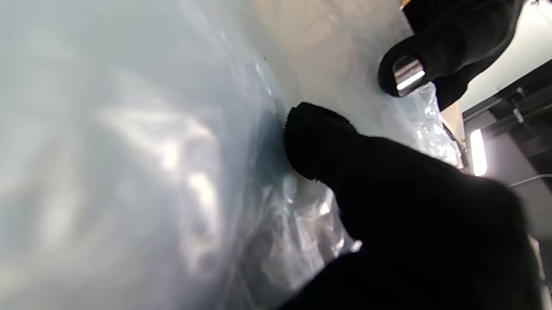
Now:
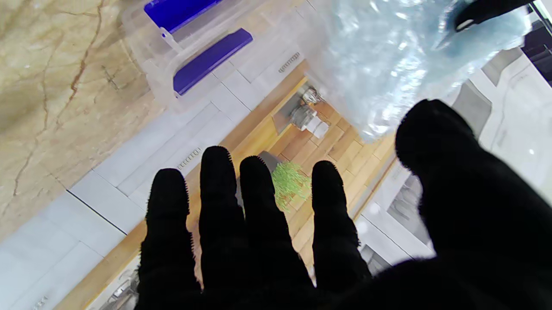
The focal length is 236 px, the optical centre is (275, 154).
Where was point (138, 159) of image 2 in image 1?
out of view
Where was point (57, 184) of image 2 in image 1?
out of view
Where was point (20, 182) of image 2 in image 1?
out of view
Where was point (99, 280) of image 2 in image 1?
out of view
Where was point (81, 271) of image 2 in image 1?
out of view
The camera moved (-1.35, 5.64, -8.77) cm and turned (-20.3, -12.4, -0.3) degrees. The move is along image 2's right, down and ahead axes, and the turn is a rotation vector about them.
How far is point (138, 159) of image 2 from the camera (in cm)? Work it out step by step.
Match in image 1: out of view, so can't triangulate
Estimated depth ≈ 45.7 cm
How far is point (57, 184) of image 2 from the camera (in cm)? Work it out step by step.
Match in image 1: out of view, so can't triangulate
Estimated depth ≈ 36.0 cm
